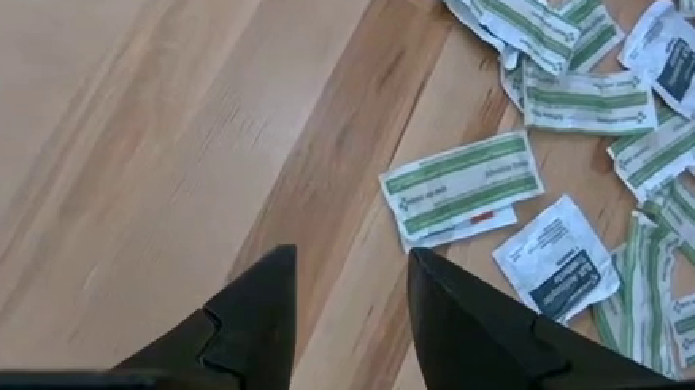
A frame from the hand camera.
(1) Report the depth value at the spot at pixel (476,254).
Solution: 25.3 cm
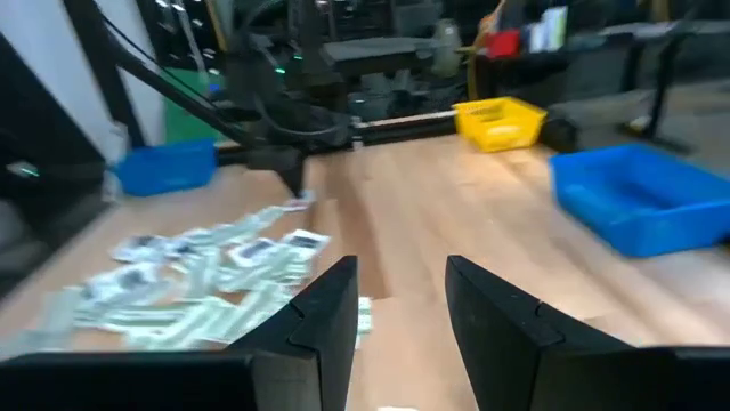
(2) Report the depth value at the spot at pixel (18,90).
Solution: 225.6 cm
